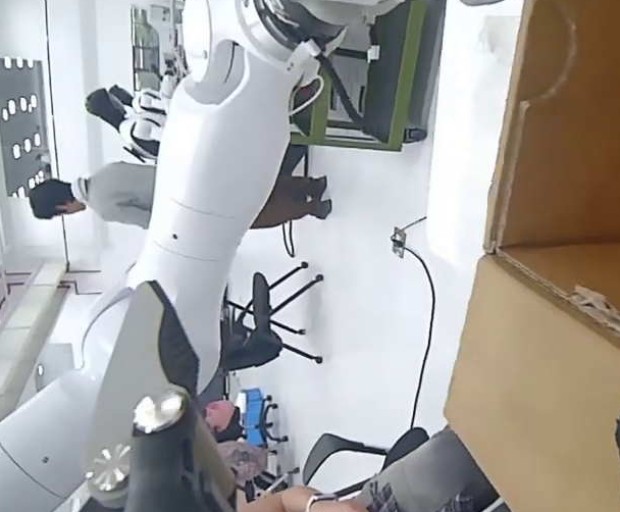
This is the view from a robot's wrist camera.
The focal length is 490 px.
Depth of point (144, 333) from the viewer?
0.11 metres
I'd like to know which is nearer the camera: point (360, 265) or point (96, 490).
point (96, 490)
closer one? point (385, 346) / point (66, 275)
point (385, 346)
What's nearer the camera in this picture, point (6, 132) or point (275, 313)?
point (275, 313)
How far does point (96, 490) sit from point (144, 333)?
0.03 metres
